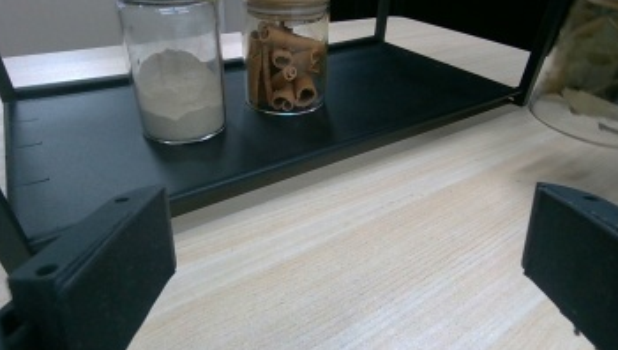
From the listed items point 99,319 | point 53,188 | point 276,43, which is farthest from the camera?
point 276,43

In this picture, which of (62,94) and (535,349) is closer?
(535,349)

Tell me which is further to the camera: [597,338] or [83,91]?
[83,91]

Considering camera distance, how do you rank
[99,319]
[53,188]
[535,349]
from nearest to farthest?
[99,319], [535,349], [53,188]

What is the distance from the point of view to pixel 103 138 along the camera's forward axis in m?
0.251

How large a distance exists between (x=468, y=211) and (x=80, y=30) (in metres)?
1.784

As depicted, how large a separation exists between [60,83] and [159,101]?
139 millimetres

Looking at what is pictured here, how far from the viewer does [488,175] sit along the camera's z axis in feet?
0.795

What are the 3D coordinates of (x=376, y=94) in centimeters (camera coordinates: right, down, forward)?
(6.1, -7.2, 34.0)

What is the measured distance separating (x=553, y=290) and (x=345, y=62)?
362 mm

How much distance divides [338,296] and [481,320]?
57 mm

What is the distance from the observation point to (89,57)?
0.437 metres

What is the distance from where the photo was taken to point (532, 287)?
165mm

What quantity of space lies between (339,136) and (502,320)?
0.504ft

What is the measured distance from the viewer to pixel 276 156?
0.242 m

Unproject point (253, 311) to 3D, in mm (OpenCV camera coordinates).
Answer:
(-22, 54, 152)

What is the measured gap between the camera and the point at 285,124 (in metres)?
0.280

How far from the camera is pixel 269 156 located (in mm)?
242

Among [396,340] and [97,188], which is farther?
[97,188]

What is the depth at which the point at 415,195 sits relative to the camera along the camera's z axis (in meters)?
0.222

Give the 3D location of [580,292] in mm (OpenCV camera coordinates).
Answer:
(55, 24, 76)

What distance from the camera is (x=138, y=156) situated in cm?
23.5

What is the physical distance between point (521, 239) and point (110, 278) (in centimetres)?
19.0
